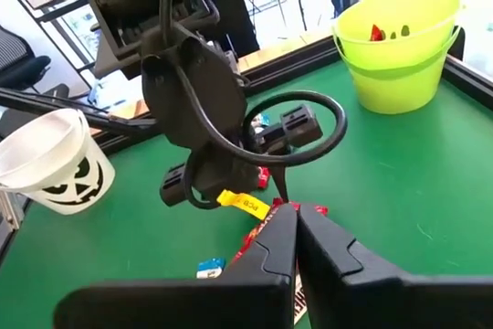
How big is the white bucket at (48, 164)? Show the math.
Real span ≈ 16.2 cm
Opposite edges: (21, 128), (69, 214)
Span in the image = √((69 - 21)² + (214 - 128)²) = 98 px
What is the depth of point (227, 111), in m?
0.20
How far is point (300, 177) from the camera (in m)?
0.38
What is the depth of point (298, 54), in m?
0.58
